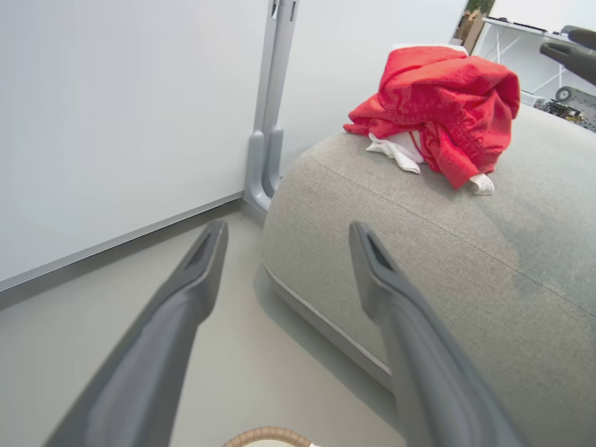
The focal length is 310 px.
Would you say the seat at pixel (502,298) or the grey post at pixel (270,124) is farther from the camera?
the grey post
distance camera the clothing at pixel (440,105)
The depth is 35.3 centimeters.
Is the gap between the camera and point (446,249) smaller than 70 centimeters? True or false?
true
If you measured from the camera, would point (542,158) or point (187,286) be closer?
Point (187,286) is the nearer one.
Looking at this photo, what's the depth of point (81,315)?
Approximately 50.1 centimeters.
